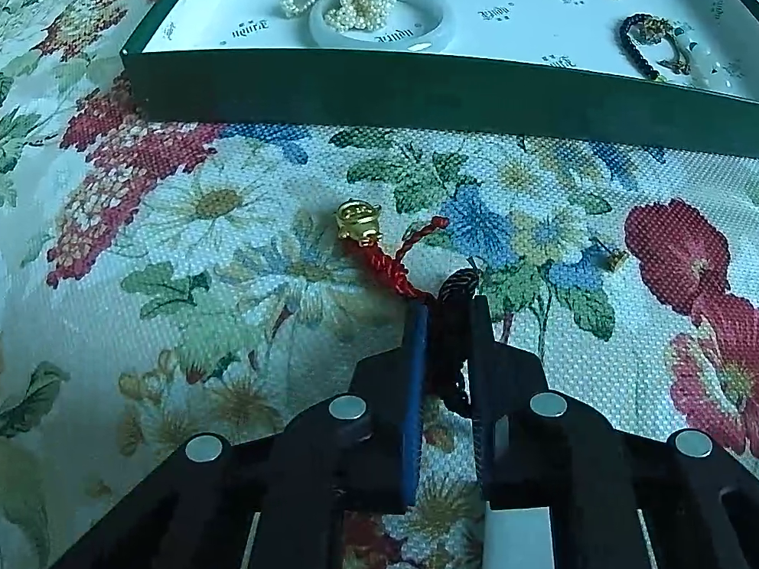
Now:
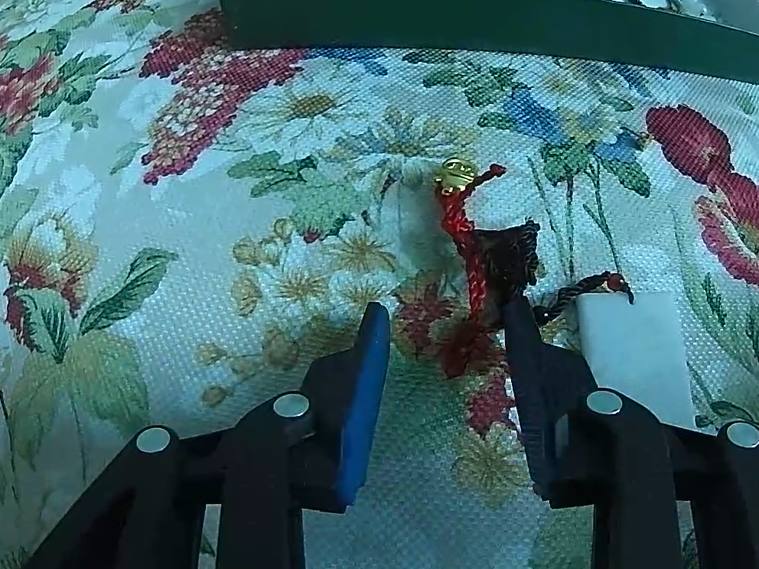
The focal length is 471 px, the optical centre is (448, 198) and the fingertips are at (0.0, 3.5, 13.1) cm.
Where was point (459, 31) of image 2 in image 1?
[398, 108]
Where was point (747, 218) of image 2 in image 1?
[735, 358]
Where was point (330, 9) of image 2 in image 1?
[244, 83]
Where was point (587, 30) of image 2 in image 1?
[563, 106]
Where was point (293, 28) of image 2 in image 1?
[204, 104]
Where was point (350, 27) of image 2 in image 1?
[267, 104]
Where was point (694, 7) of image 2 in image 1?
[705, 60]
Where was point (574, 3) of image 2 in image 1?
[546, 76]
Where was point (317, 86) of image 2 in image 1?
[227, 177]
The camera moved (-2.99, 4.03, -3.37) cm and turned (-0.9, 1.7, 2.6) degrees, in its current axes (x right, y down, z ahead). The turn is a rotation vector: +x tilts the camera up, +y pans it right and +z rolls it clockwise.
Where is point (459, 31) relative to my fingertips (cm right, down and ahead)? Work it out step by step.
In image 1: (398, 108)
Lens distortion: small
Without the rotation = (398, 108) rotated by (0.9, -1.7, -2.6) degrees = (379, 103)
Shift in x = 379 - 459 = -80 px
Pixels from centre = 379 - 448 = -69 px
Depth = (focal length * move right - pixels from centre * move ahead) / shift = (471 * (-2.99) - (-69) * (-3.37)) / (-80) = (-1408.29 - 232.53) / (-80) = -1640.82 / (-80) = 20.5 cm
Right of the camera: about 0.5 cm
Down from the camera: about -7.6 cm
Offset = (right, down, depth) - fingertips = (0.5, -7.6, 20.5) - (0.0, 3.5, 13.1) = (0.5, -11.1, 7.4) cm
If I closed now, would that point be between the fingertips? no
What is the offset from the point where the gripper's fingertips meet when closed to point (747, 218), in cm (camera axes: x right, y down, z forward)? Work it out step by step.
In image 1: (735, 358)
Lens distortion: too large to triangulate
Estimated depth: about 17.2 cm
Right of the camera: about 12.8 cm
Down from the camera: about 0.8 cm
Offset = (right, down, depth) - fingertips = (12.8, 0.8, 17.2) - (0.0, 3.5, 13.1) = (12.8, -2.7, 4.1) cm
If I closed now, would that point be between the fingertips? no
